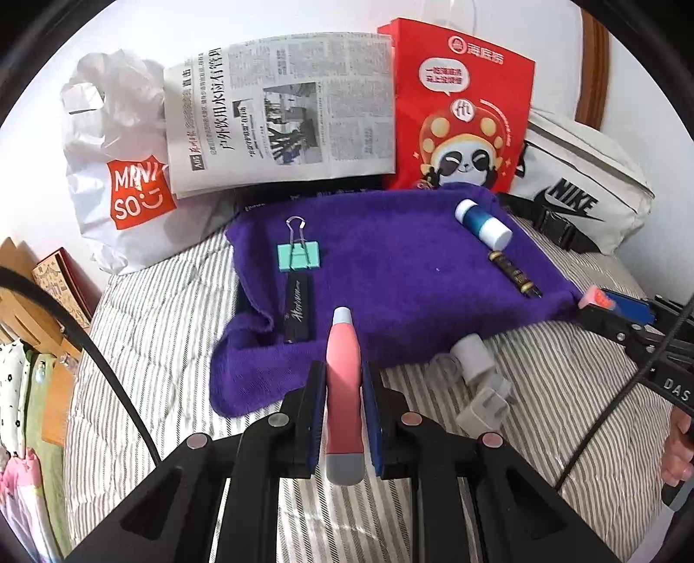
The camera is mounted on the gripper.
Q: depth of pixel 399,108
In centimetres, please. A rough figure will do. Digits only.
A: 26
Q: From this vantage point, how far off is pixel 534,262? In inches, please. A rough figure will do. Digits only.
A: 10
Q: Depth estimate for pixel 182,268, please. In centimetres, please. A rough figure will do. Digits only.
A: 29
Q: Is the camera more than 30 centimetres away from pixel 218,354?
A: no
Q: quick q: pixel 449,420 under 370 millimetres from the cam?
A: yes
